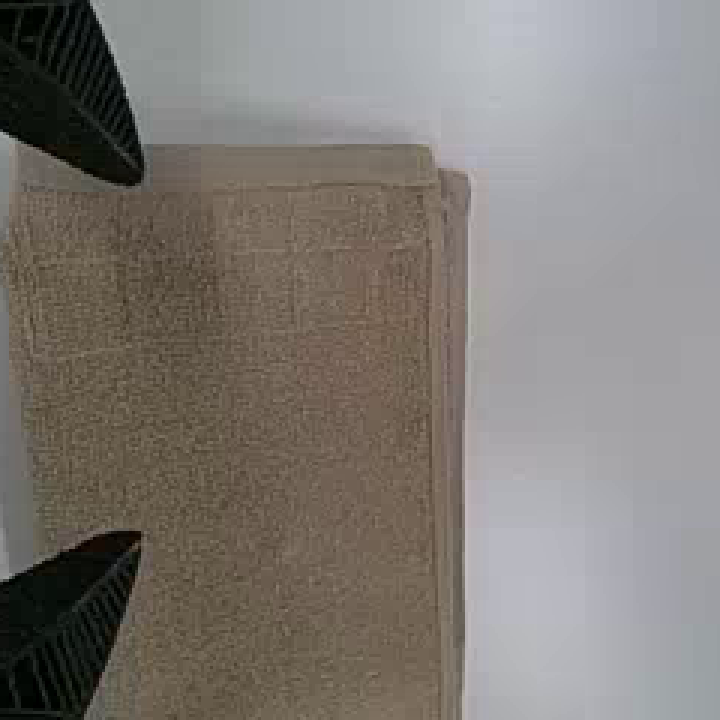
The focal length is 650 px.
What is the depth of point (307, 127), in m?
0.248
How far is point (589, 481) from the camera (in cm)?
33.9
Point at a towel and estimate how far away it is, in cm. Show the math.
Pixel: (247, 406)
Edges: (28, 433), (457, 433)
Size in the image = 457 - 28 = 429 px
True size: about 16.9 cm
Depth = focal length * true size / size in the image = 650 * 16.9 / 429 = 25.6 cm
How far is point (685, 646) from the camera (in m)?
0.395
